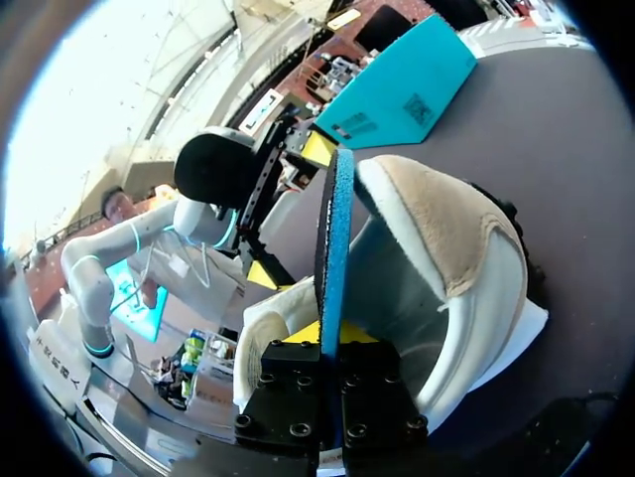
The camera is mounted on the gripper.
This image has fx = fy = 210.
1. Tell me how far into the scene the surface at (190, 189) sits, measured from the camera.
15.9 cm
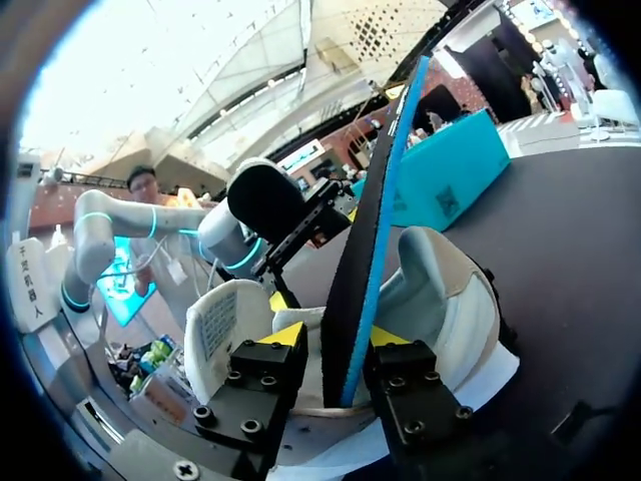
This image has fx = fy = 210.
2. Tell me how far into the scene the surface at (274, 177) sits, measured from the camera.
19.9 cm
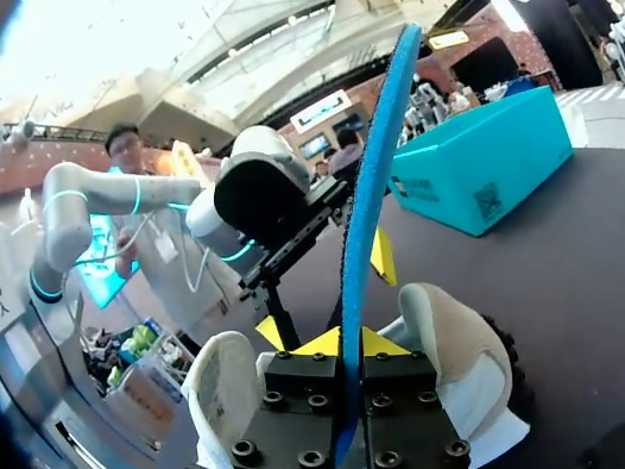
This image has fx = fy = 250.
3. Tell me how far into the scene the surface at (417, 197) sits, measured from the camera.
45.4 cm
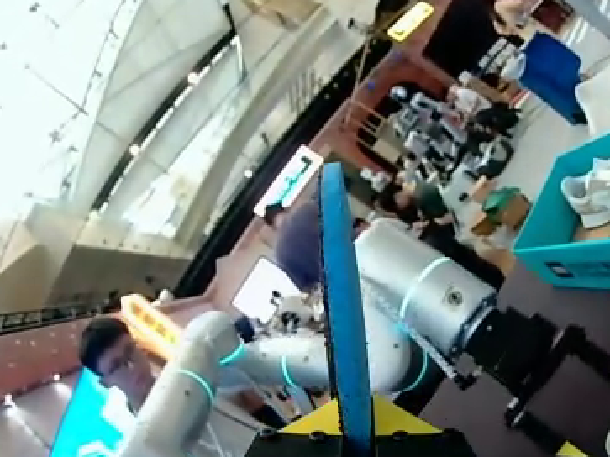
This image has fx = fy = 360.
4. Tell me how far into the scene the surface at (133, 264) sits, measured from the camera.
649.5 cm
